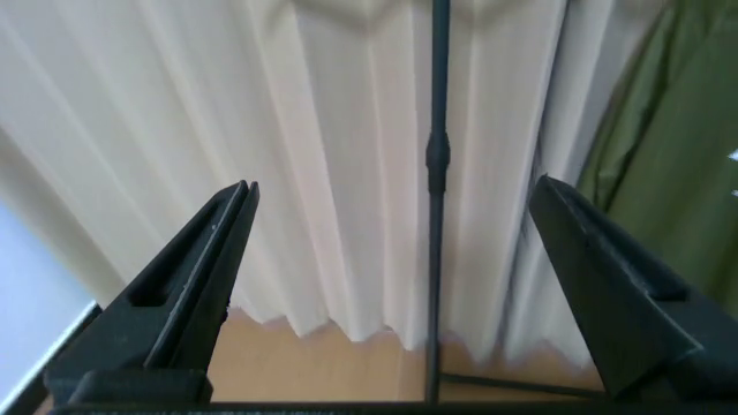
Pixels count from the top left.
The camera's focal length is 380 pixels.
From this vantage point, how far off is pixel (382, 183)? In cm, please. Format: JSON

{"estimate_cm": 81.1}

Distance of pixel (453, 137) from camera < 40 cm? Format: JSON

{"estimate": false}

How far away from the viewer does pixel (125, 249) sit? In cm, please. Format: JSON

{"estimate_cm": 113.5}

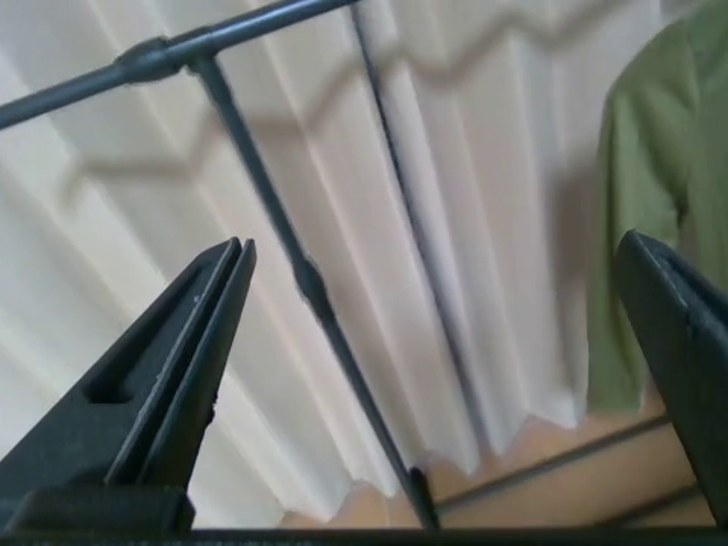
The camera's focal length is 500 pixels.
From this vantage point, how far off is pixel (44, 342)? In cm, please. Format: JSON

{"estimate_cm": 77.7}

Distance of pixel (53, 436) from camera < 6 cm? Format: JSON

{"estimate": false}

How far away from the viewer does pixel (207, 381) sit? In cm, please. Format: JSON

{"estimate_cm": 12.3}

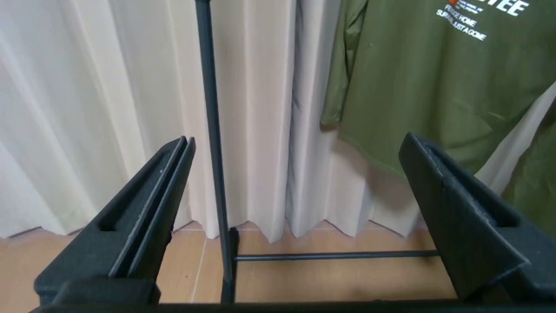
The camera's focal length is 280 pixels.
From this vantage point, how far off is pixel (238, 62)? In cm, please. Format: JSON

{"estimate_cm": 68.6}

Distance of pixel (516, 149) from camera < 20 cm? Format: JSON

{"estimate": false}

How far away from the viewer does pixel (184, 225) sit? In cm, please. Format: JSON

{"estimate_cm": 99.3}

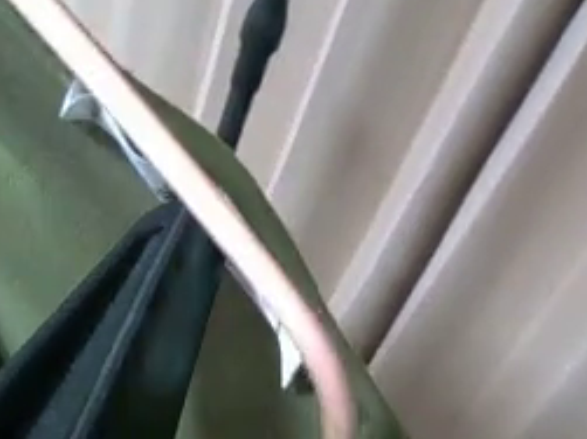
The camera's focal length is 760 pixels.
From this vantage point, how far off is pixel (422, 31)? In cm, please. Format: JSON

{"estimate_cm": 63.2}

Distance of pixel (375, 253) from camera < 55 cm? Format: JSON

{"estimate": false}

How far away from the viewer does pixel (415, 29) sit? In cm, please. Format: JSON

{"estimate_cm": 63.3}

